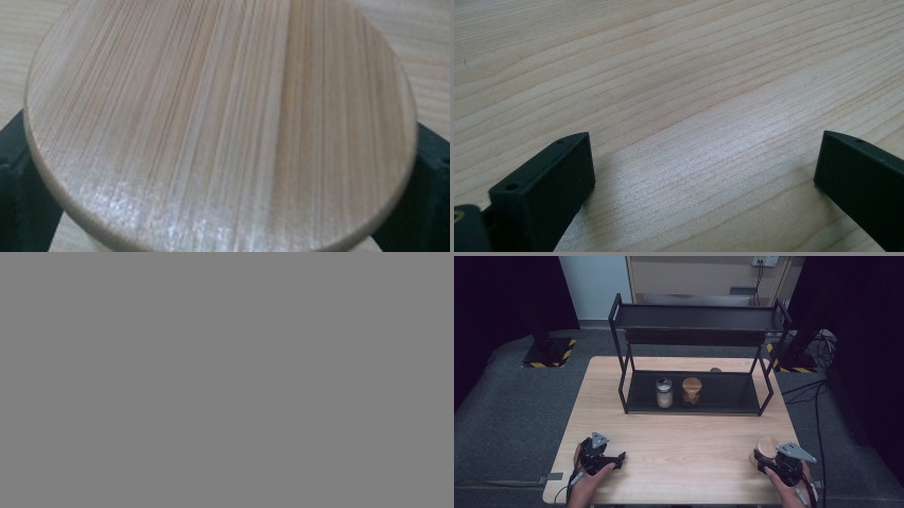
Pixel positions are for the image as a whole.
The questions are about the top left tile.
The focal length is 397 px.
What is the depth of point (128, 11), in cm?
8.5
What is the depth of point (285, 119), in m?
0.069
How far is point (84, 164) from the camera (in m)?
0.063
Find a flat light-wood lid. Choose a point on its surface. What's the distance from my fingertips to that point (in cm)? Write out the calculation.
Where the fingertips would meet: at (200, 112), depth ≈ 11.2 cm
Flat light-wood lid: at (220, 111), depth ≈ 7.0 cm
Forward = object depth - fingertip depth = 7.0 - 11.2 = -4.2 cm
Right of the fingertips ≈ 0.0 cm
Down from the fingertips ≈ -0.3 cm
Total distance = sqrt(forward^2 + right^2 + down^2) = sqrt((-4.2)^2 + 0.0^2 + (-0.3)^2) = 4.2 cm
